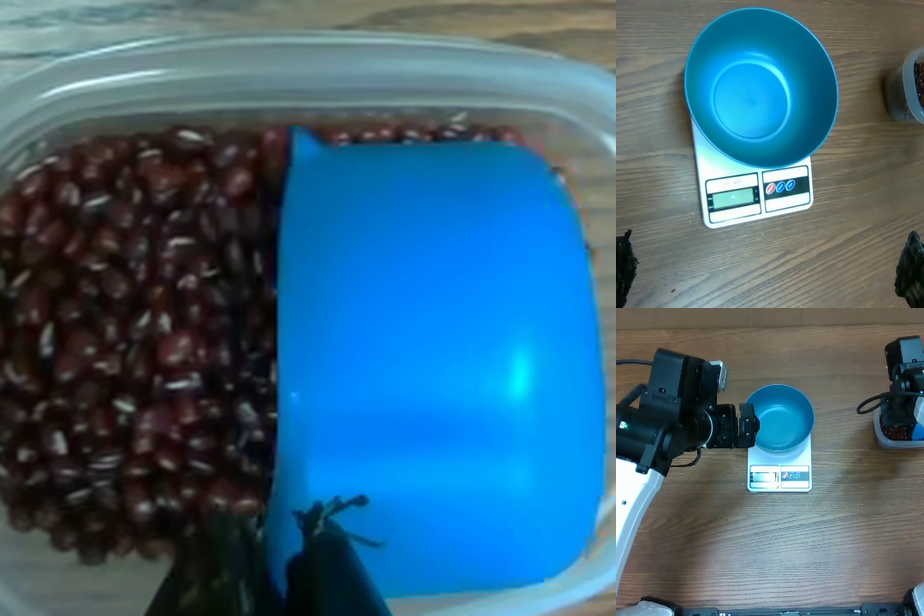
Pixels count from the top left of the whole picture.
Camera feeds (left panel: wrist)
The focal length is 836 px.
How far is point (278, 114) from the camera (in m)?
0.167
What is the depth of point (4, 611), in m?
0.141
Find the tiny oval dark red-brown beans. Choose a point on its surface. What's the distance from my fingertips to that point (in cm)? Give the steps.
Where the fingertips would meet: pixel (288, 560), depth ≈ 9.5 cm
Tiny oval dark red-brown beans: pixel (119, 353), depth ≈ 16.2 cm
Forward = object depth - fingertip depth = 16.2 - 9.5 = 6.7 cm
Right of the fingertips ≈ -3.3 cm
Down from the fingertips ≈ -1.6 cm
Distance = √(forward² + right² + down²) = √(6.7² + (-3.3)² + (-1.6)²) = 7.6 cm
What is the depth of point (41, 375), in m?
0.159
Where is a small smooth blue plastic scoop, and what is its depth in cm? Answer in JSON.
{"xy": [440, 362], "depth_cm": 11.5}
